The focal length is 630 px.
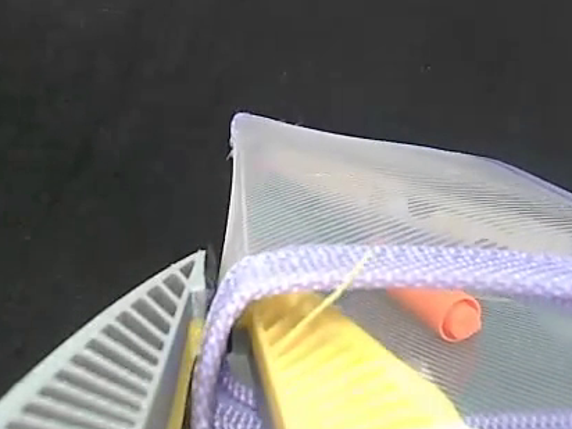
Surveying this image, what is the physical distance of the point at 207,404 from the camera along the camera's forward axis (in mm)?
117

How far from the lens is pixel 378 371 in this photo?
0.317ft

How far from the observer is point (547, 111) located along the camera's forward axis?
1.056 ft

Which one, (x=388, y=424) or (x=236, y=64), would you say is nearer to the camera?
(x=388, y=424)

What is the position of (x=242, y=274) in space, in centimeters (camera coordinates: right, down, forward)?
(-0.8, 1.1, 11.3)

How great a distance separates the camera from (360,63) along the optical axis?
299 mm

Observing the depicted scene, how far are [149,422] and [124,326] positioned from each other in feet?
0.072

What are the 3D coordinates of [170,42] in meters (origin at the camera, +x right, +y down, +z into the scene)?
(-0.052, -0.077, 0.278)

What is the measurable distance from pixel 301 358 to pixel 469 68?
248 millimetres

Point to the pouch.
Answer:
(478,215)

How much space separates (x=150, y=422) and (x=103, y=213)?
19.5 centimetres

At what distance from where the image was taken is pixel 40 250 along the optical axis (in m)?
0.268

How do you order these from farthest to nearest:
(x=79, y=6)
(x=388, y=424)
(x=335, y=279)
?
(x=79, y=6) → (x=335, y=279) → (x=388, y=424)

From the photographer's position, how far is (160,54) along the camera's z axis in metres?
0.277

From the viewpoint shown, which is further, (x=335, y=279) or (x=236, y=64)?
(x=236, y=64)

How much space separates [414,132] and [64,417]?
0.247m

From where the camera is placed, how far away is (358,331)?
0.107 m

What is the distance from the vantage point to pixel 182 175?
28.1 centimetres
